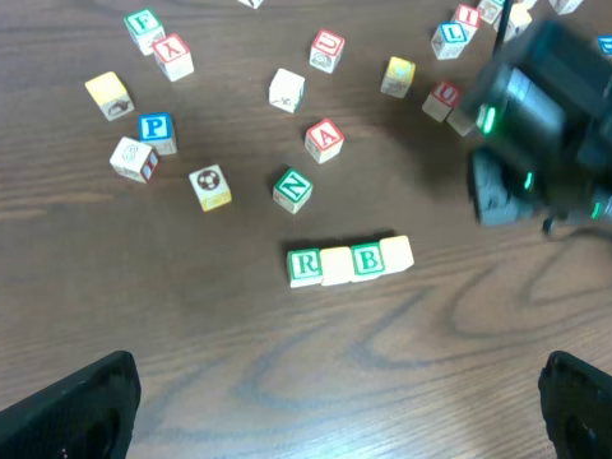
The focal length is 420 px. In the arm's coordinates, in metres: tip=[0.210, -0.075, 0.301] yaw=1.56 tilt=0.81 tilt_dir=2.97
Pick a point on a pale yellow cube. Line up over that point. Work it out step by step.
Pale yellow cube: pixel (397, 249)
Spot straight below the gripper: (277, 375)
Offset right in the image ≈ 0.110 m
Offset up in the image ≈ 0.120 m
Image right, in the arm's axes = (cos(yaw), sin(yaw)) = (cos(1.56), sin(1.56)) = (0.011, 1.000)
Image up, in the arm's axes = (-sin(yaw), cos(yaw)) = (-1.000, 0.011)
Move = offset right × image right + offset up × image up = 0.110 × (0.011, 1.000) + 0.120 × (-1.000, 0.011) = (-0.119, 0.111) m
Target = tip + move = (0.210, -0.075) + (-0.119, 0.111) = (0.091, 0.036) m
Distance to move = √((-0.119)² + 0.111²) = 0.163 m
Lined up before moving (within 0.02 m)? 0.163 ≥ 0.02, so no
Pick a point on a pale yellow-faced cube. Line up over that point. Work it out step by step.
Pale yellow-faced cube: pixel (337, 256)
Spot straight below the gripper: (277, 375)
Offset right in the image ≈ 0.049 m
Offset up in the image ≈ 0.108 m
Image right, in the arm's axes = (cos(yaw), sin(yaw)) = (cos(1.56), sin(1.56)) = (0.011, 1.000)
Image up, in the arm's axes = (-sin(yaw), cos(yaw)) = (-1.000, 0.011)
Move = offset right × image right + offset up × image up = 0.049 × (0.011, 1.000) + 0.108 × (-1.000, 0.011) = (-0.107, 0.050) m
Target = tip + move = (0.210, -0.075) + (-0.107, 0.050) = (0.103, -0.025) m
Distance to move = √((-0.107)² + 0.050²) = 0.118 m
Lined up before moving (within 0.02 m)? 0.118 ≥ 0.02, so no
